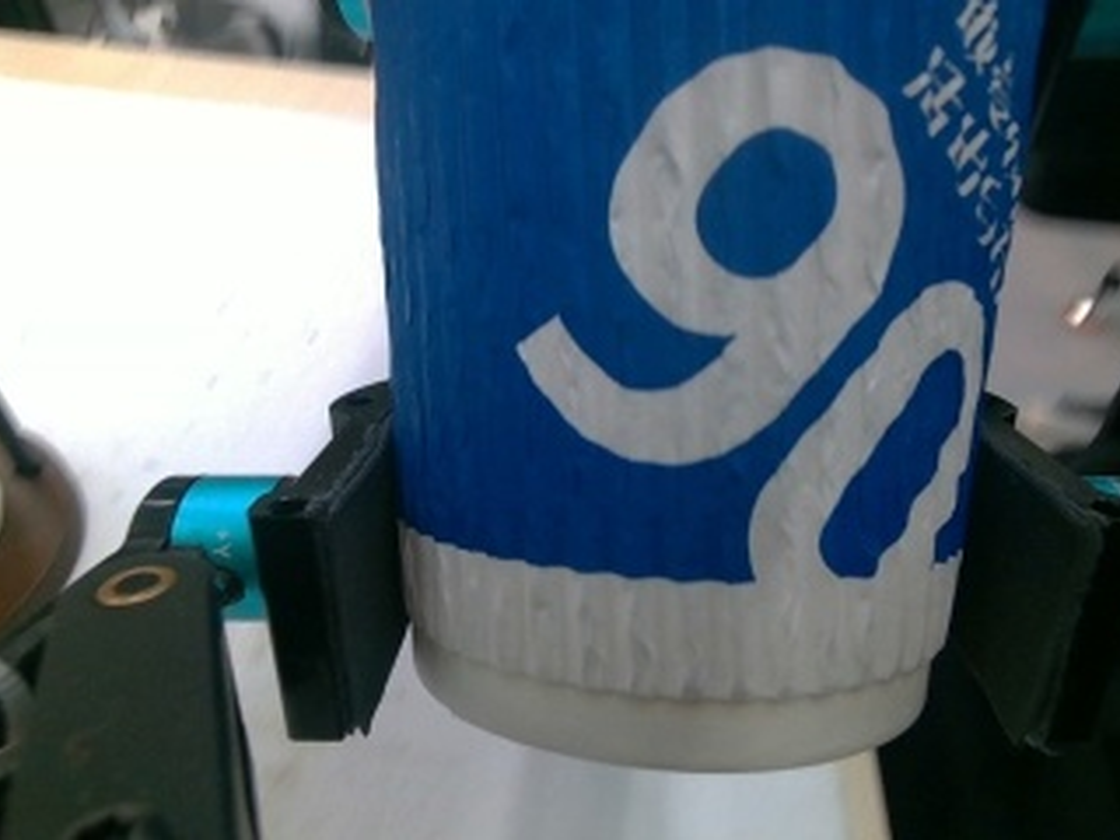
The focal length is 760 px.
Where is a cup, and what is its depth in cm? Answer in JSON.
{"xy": [701, 180], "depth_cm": 6.3}
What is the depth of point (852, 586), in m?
0.07
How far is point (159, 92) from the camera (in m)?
0.47
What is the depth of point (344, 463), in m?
0.08
